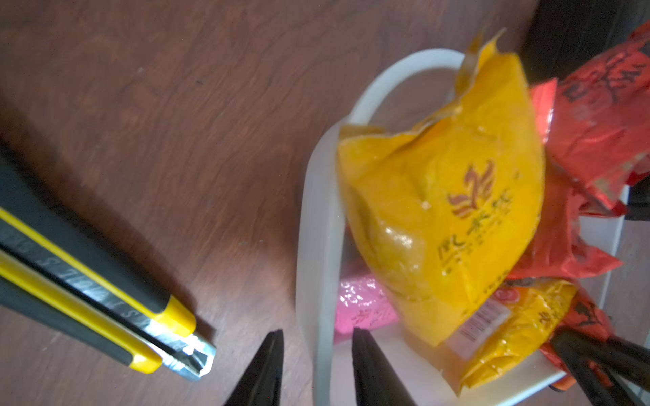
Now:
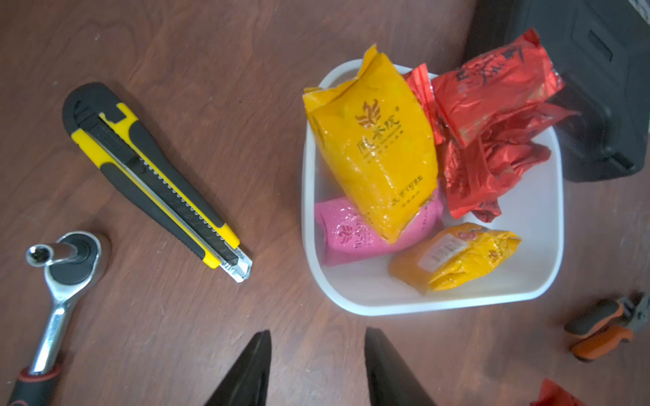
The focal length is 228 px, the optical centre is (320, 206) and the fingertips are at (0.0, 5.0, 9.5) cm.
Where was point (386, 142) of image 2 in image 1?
[484, 235]
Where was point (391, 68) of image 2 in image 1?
[519, 89]
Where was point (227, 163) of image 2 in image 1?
[175, 193]
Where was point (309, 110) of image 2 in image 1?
[347, 174]
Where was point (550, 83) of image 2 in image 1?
out of view
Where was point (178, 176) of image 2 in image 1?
[77, 234]
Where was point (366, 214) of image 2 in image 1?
[414, 327]
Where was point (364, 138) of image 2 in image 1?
[451, 235]
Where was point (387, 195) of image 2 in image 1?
[459, 307]
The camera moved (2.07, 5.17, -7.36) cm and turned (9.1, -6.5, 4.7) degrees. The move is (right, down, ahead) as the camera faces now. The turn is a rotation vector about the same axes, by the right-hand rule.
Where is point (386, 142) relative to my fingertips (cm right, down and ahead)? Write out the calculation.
Same point in image 1: (484, 235)
Lens distortion: small
Without the rotation = (484, 235) rotated by (-9.1, 6.5, -4.7) degrees = (537, 261)
Disparity in x = 537 − 386 = 151 px
Pixels from centre = 537 − 320 = 217 px
Depth = (focal length × move right − pixels from centre × move ahead) / disparity = (228 × 2.07 − 217 × (-7.36)) / 151 = (471.96 − (-1597.12)) / 151 = 2069.08 / 151 = 13.7 cm
Right of the camera = (x − centre x) × depth / focal length = (386 − 320) × 13.7 / 228 = 4.0 cm
Down from the camera = (y − centre y) × depth / focal length = (142 − 206) × 13.7 / 228 = -3.8 cm
Offset = (right, down, depth) − fingertips = (4.0, -3.8, 13.7) − (0.0, 5.0, 9.5) = (4.0, -8.8, 4.2) cm
Is that point where the fingertips would close? no
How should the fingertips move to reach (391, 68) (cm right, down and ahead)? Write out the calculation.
Same point in image 1: (519, 89)
Lens distortion: small
Without the rotation = (519, 89) rotated by (-9.1, 6.5, -4.7) degrees = (542, 105)
Disparity in x = 542 − 391 = 151 px
Pixels from centre = 542 − 320 = 222 px
Depth = (focal length × move right − pixels from centre × move ahead) / disparity = (228 × 2.07 − 222 × (-7.36)) / 151 = (471.96 − (-1633.92)) / 151 = 2105.88 / 151 = 13.9 cm
Right of the camera ≈ 4.3 cm
Down from the camera ≈ -7.9 cm
Offset = (right, down, depth) − fingertips = (4.3, -7.9, 13.9) − (0.0, 5.0, 9.5) = (4.3, -12.9, 4.4) cm
Is that point where the fingertips would close? no
